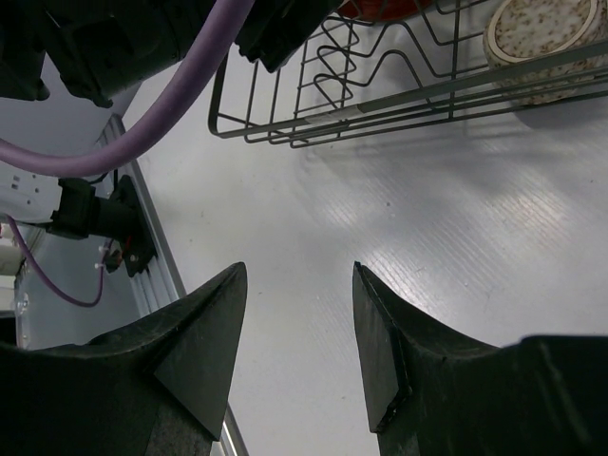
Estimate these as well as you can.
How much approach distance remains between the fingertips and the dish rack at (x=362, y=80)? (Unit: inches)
11.1 inches more.
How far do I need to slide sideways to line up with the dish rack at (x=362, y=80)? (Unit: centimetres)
Around 5.5 centimetres right.
